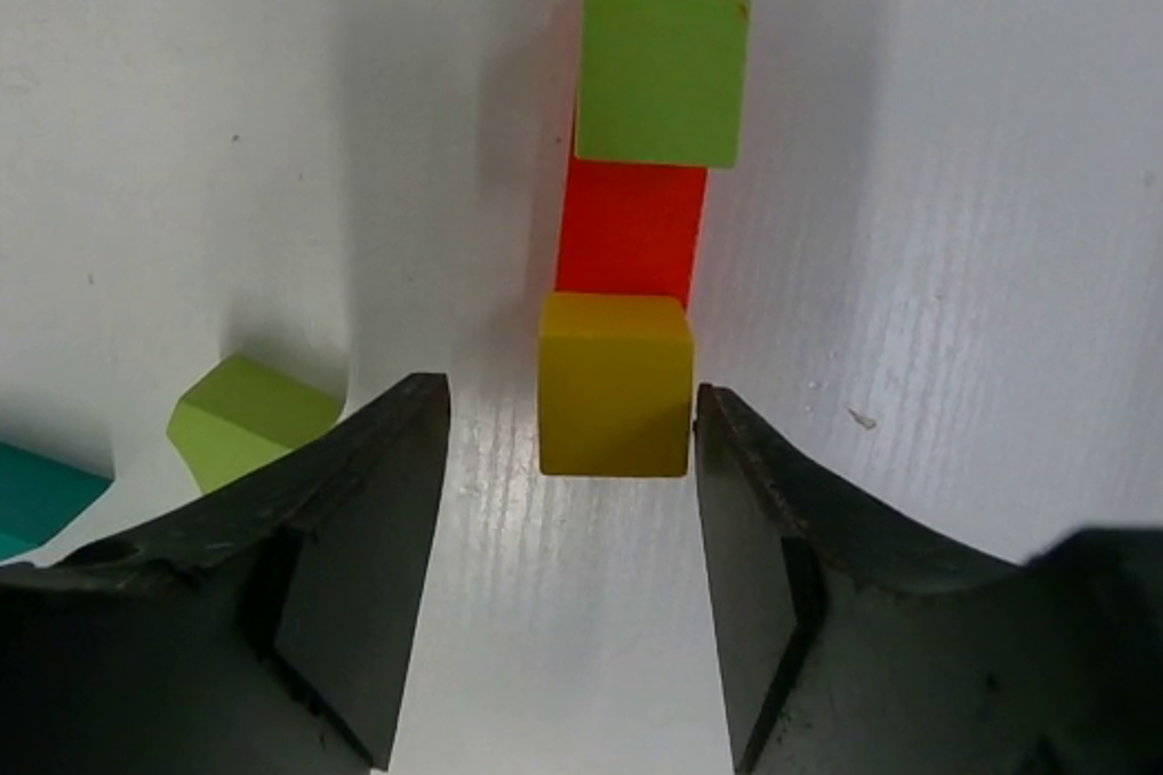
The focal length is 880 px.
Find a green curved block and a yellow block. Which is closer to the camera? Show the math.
Green curved block: at (249, 414), depth ≈ 15.8 cm
Yellow block: at (613, 351), depth ≈ 13.7 cm
Compare the depths: 13.7 < 15.8
Closer: yellow block
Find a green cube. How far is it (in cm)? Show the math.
Location: (662, 54)
Opposite edges: (582, 72), (741, 83)
Span in pixels = sqrt((741 - 582)^2 + (83 - 72)^2) = 159 px
Physical span ≈ 2.3 cm
Depth = focal length * physical span / span in pixels = 880 * 2.3 / 159 = 12.7 cm
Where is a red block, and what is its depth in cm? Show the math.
Location: (629, 214)
Opposite edges: (561, 220), (698, 237)
Span in pixels = sqrt((698 - 561)^2 + (237 - 220)^2) = 138 px
Physical span ≈ 2.5 cm
Depth = focal length * physical span / span in pixels = 880 * 2.5 / 138 = 15.9 cm
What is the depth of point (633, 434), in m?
0.141
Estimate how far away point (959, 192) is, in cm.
16.9
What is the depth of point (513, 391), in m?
0.178
